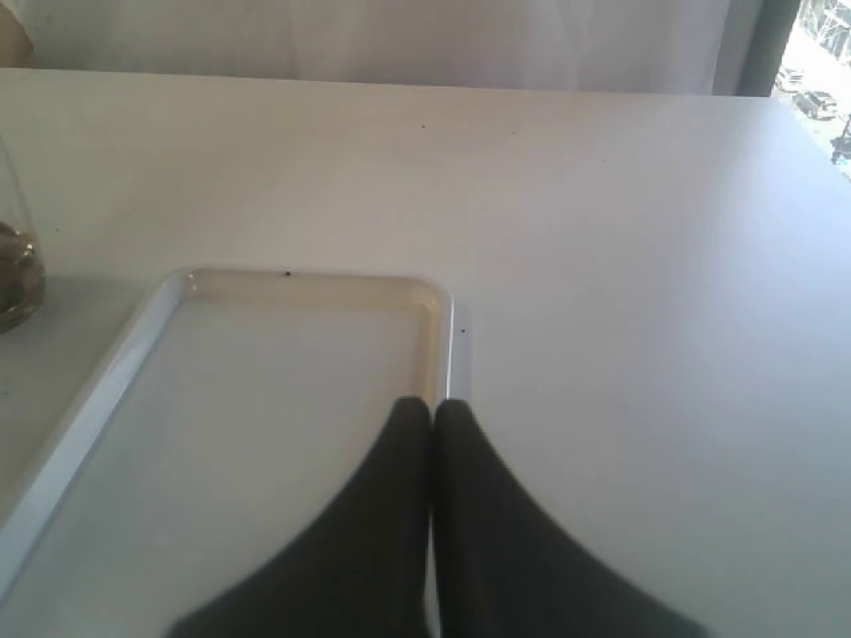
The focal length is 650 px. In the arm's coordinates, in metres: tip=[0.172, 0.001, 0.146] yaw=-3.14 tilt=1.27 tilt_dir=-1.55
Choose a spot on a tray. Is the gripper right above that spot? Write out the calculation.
Tray: at (160, 332)
Where the gripper would land: below the picture
Error right in the picture ≈ -0.160 m
Error up in the picture ≈ 0.218 m
Picture right, in the arm's axes = (cos(yaw), sin(yaw)) = (cos(-3.14), sin(-3.14)) = (-1.000, -0.002)
Picture up, in the arm's axes = (-sin(yaw), cos(yaw)) = (0.002, -1.000)
Move = error right × picture right + error up × picture up = -0.160 × (-1.000, -0.002) + 0.218 × (0.002, -1.000) = (0.160, -0.218) m
Target = tip + move = (0.172, 0.001) + (0.160, -0.218) = (0.332, -0.217) m
Distance to move = √(0.160² + (-0.218)²) = 0.270 m
Lined up (within 0.02 m)? 0.270 ≥ 0.02, so no
